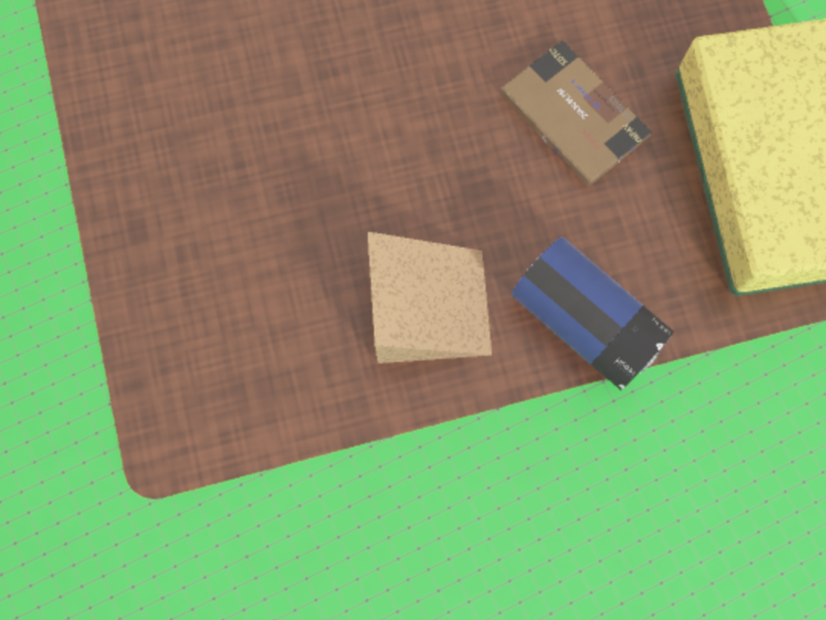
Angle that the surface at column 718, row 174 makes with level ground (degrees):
89 deg
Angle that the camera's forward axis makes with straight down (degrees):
14 deg
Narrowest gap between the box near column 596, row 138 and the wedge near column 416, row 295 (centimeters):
5.6 centimeters
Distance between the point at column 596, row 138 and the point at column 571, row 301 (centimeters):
8.8 centimeters
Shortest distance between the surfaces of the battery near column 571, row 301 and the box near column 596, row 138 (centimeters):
3.4 centimeters
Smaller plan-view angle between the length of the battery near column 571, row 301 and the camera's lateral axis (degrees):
43 deg
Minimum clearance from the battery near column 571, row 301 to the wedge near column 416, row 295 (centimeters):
1.3 centimeters
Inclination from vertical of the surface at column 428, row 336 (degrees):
54 deg
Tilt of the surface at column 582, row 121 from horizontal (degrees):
0 deg
